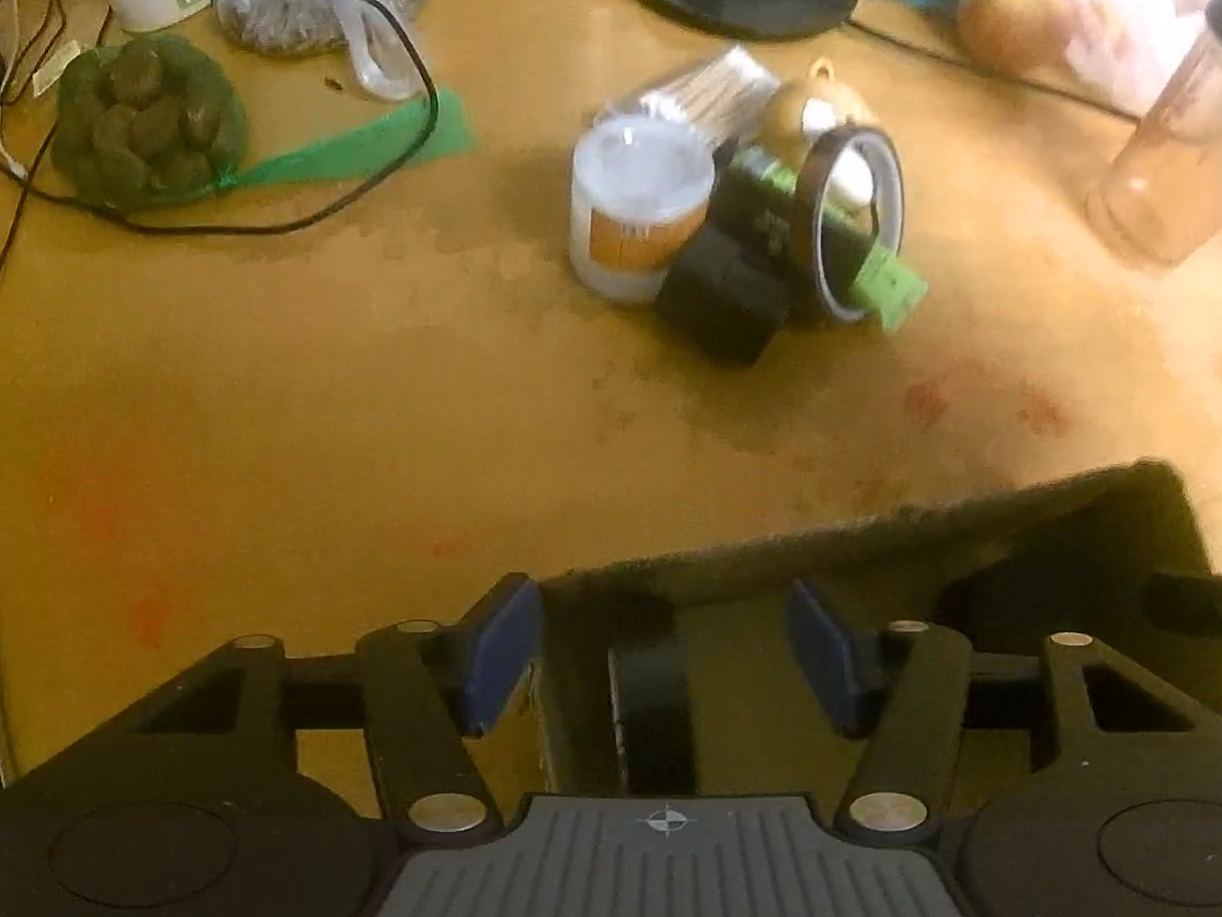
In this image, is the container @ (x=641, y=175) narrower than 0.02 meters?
No
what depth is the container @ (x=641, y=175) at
Around 0.269 meters
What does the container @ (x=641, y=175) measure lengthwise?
Around 0.076 meters
